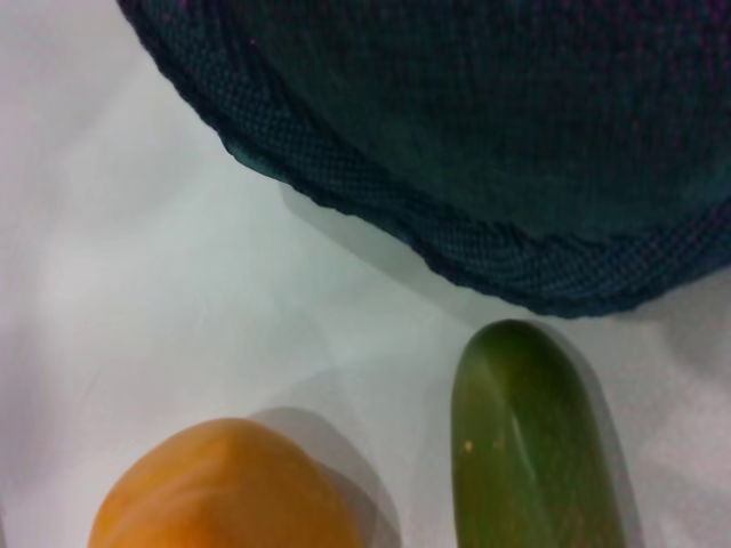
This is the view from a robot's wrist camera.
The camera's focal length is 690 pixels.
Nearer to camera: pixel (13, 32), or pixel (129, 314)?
pixel (129, 314)
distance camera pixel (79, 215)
11.5 inches
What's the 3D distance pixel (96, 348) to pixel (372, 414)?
4.8 inches
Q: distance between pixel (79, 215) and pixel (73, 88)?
2.3 inches
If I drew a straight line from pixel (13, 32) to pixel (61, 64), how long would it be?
1.4 inches
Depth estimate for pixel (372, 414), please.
8.6 inches
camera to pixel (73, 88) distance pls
12.0 inches
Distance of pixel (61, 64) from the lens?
12.2 inches
